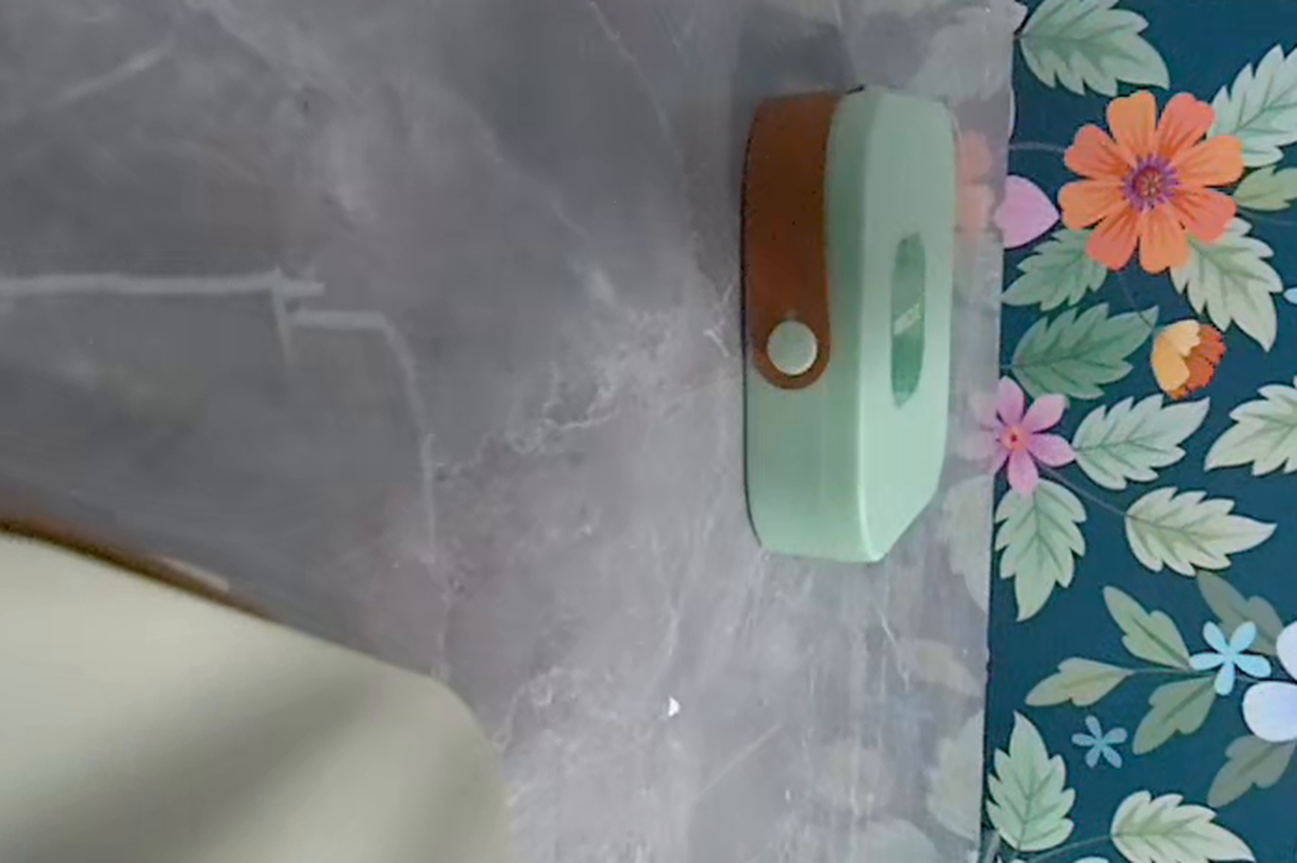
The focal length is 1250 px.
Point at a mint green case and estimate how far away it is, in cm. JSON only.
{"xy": [838, 443], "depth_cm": 26.3}
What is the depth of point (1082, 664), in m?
0.67
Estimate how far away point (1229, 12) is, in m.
0.58
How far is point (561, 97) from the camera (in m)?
0.19
